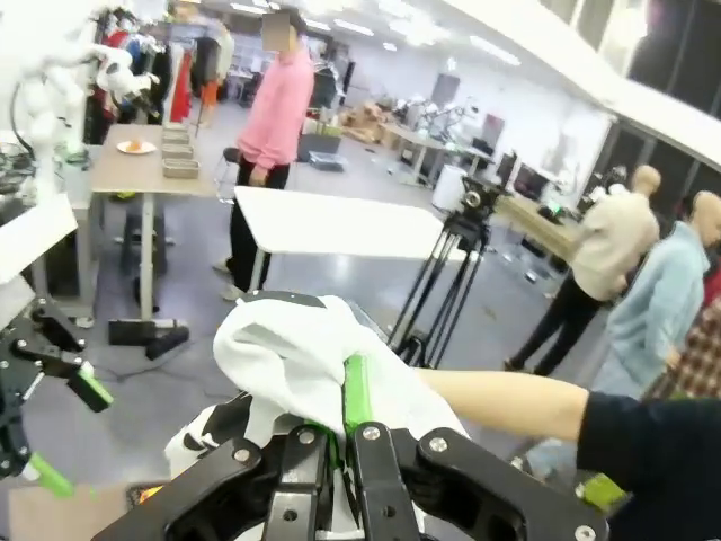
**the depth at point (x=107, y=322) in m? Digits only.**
1.99

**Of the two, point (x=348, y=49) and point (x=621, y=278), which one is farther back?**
point (x=348, y=49)

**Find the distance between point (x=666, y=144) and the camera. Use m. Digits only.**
4.47

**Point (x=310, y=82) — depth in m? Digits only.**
2.11

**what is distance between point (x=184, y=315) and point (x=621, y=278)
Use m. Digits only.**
2.64

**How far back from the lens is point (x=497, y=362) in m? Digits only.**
2.87

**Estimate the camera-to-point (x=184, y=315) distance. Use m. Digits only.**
2.29

